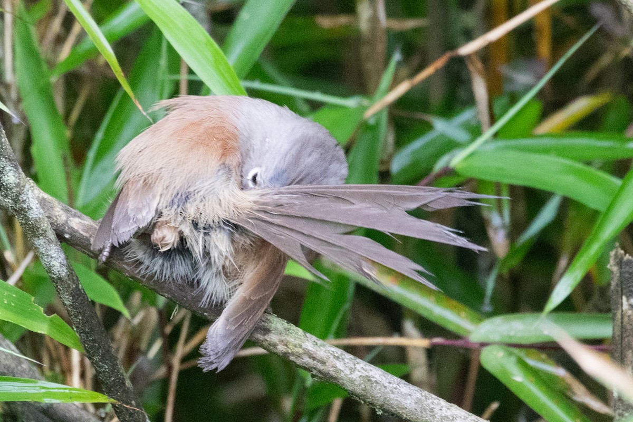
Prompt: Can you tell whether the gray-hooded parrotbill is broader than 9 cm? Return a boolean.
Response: False

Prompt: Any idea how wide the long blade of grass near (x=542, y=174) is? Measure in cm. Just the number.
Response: 1.0

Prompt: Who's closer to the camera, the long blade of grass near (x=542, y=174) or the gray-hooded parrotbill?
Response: gray-hooded parrotbill

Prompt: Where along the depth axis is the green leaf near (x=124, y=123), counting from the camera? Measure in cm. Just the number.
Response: 28.8

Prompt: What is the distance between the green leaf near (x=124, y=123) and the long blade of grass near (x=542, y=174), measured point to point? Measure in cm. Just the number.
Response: 12.9

